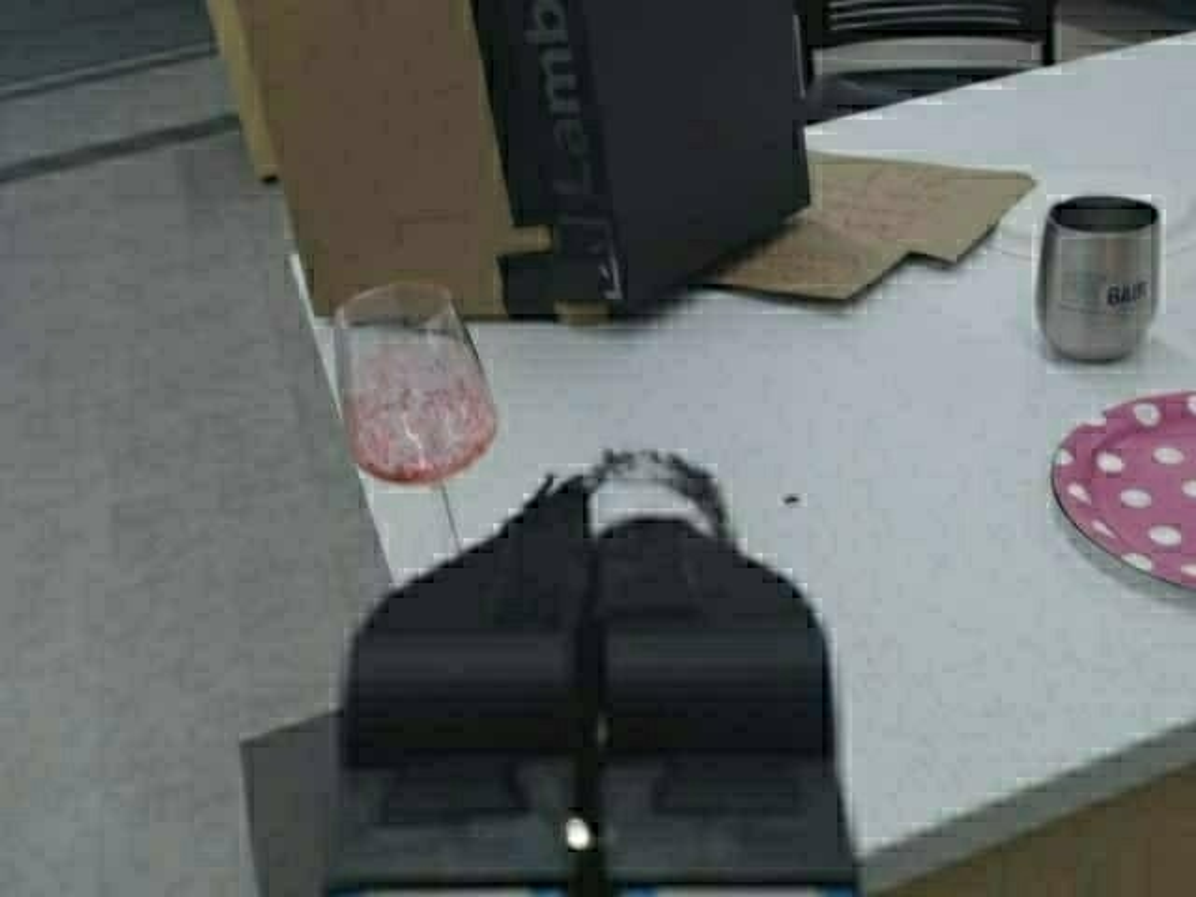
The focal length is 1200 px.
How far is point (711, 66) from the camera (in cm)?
96.7
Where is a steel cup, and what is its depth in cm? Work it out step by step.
Position in the image: (1101, 279)
Opposite edges: (1096, 362), (1101, 196)
Size in pixels = √((1101 − 1096)² + (362 − 196)²) = 166 px
Physical size ≈ 12.3 cm
Distance = focal length × physical size ÷ size in pixels = 1200 × 12.3 ÷ 166 = 88.9 cm
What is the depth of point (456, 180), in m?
0.97
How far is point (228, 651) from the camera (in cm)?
200.1
